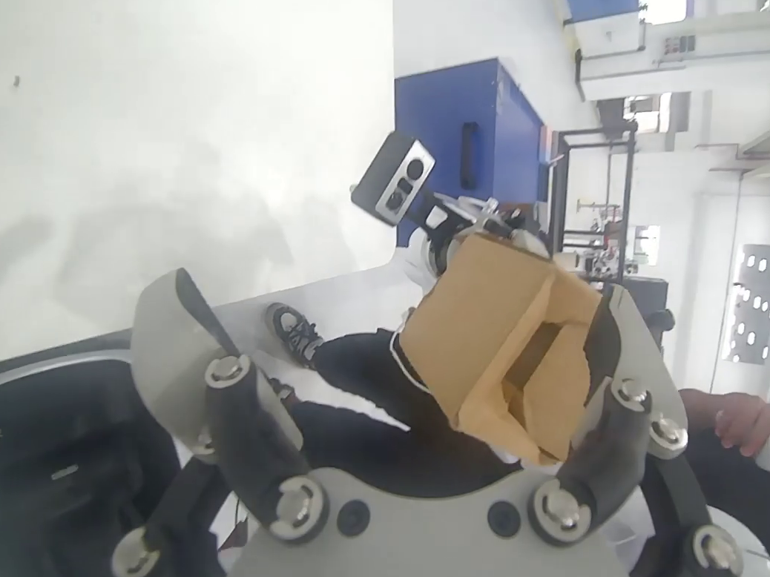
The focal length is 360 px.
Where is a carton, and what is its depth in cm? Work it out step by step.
Pixel: (497, 337)
Opposite edges: (466, 433), (544, 258)
Apparent size = √((544 − 466)² + (433 − 258)²) = 192 px
Physical size ≈ 8.3 cm
Distance from the camera = focal length × physical size / apparent size = 360 × 8.3 / 192 = 15.6 cm
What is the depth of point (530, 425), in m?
0.15
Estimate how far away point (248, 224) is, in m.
0.43
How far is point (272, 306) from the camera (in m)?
1.25
